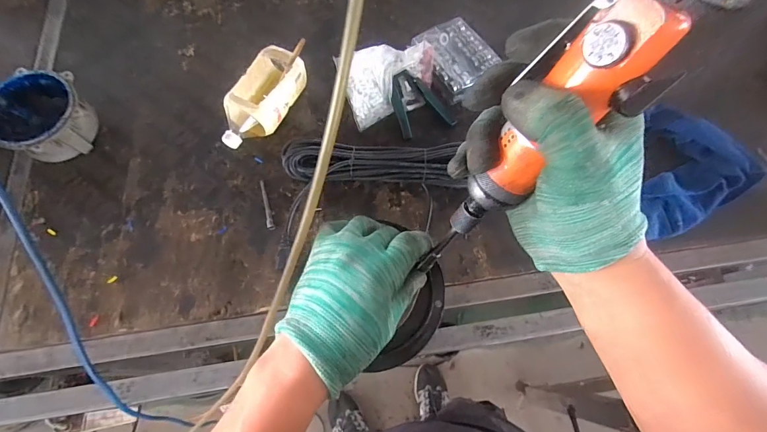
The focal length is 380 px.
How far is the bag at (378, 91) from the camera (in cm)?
75.3
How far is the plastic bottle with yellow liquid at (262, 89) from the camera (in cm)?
71.0
